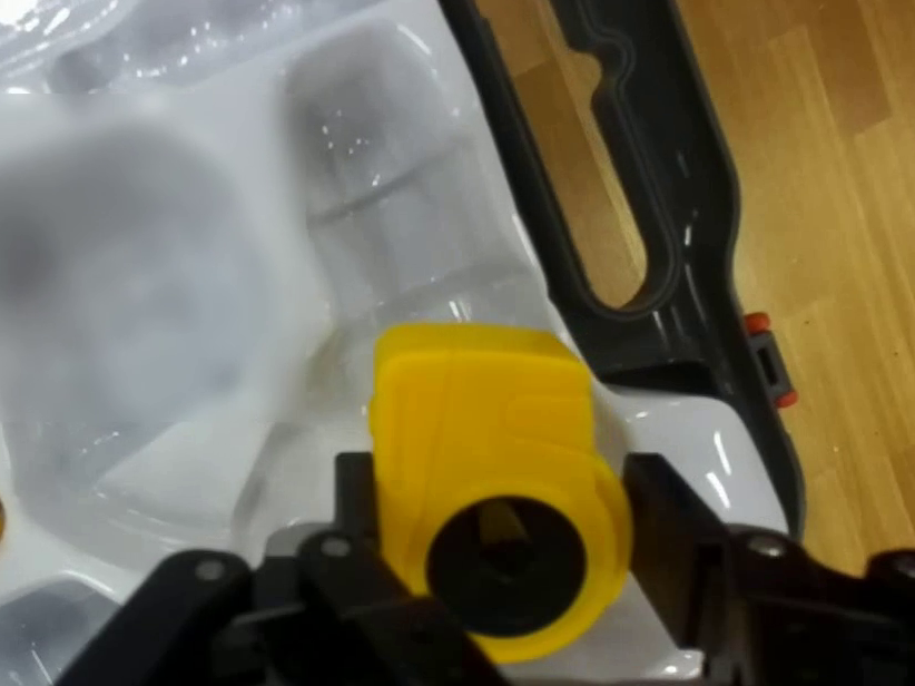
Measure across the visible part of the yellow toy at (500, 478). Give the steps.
Actual size ≈ 6.7 cm
Edges: (486, 324), (517, 662)
Size in the image = √((517 - 486)² + (662 - 324)²) = 339 px
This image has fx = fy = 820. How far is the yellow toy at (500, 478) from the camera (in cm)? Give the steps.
Distance from the camera = focal length × actual size / size in the image = 820 × 6.7 / 339 = 16.2 cm
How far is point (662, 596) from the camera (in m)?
0.15
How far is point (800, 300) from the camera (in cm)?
36.7
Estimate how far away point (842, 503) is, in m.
0.39
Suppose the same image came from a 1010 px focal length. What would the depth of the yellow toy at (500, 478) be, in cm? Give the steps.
Distance from the camera = focal length × actual size / size in the image = 1010 × 6.7 / 339 = 20.0 cm
